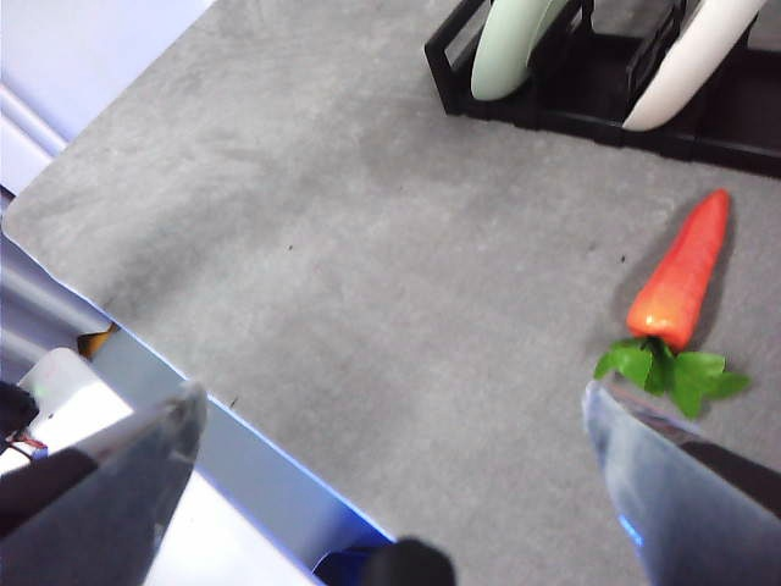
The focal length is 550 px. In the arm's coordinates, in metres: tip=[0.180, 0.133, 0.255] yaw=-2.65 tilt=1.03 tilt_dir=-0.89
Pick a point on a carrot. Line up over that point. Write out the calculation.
Carrot: pixel (680, 276)
Going straight down, the gripper lands at: (518, 573)
Gap right in the picture ~ 0.126 m
Gap up in the picture ~ 0.161 m
Picture right, in the arm's axes = (cos(yaw), sin(yaw)) = (cos(-2.65), sin(-2.65)) = (-0.882, -0.472)
Picture up, in the arm's axes = (-sin(yaw), cos(yaw)) = (0.472, -0.882)
Move = gap right * picture right + gap up * picture up = 0.126 * (-0.882, -0.472) + 0.161 * (0.472, -0.882) = (-0.035, -0.201) m
New position = tip + move = (0.180, 0.133) + (-0.035, -0.201) = (0.145, -0.068) m
Distance to move = sqrt((-0.035)**2 + (-0.201)**2) = 0.204 m
Already lined up (within 0.02 m)? 0.204 >= 0.02, so no
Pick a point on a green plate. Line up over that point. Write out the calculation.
Green plate: pixel (513, 37)
Going straight down, the gripper lands at: (518, 573)
Gap right in the picture ~ 0.049 m
Gap up in the picture ~ 0.333 m
Picture right, in the arm's axes = (cos(yaw), sin(yaw)) = (cos(-2.65), sin(-2.65)) = (-0.882, -0.472)
Picture up, in the arm's axes = (-sin(yaw), cos(yaw)) = (0.472, -0.882)
Move = gap right * picture right + gap up * picture up = 0.049 * (-0.882, -0.472) + 0.333 * (0.472, -0.882) = (0.114, -0.317) m
New position = tip + move = (0.180, 0.133) + (0.114, -0.317) = (0.294, -0.184) m
Distance to move = sqrt(0.114**2 + (-0.317)**2) = 0.337 m
Already lined up (within 0.02 m)? 0.337 >= 0.02, so no
